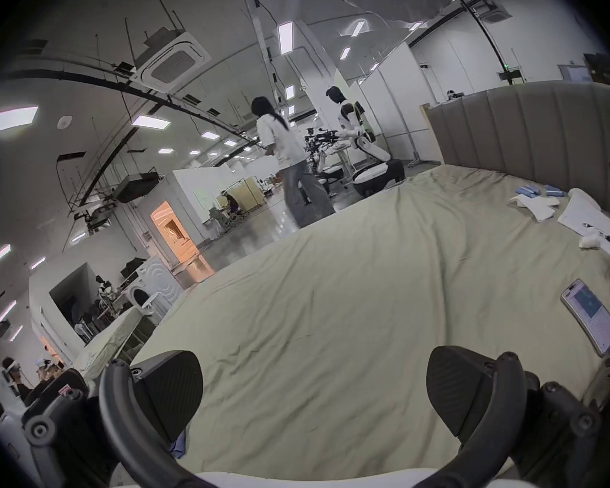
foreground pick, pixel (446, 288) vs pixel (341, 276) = pixel (446, 288)
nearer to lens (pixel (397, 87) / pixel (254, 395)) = pixel (254, 395)
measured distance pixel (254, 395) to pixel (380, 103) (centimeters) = 429.6
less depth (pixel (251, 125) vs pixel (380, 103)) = pixel (380, 103)
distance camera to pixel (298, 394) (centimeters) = 28.3
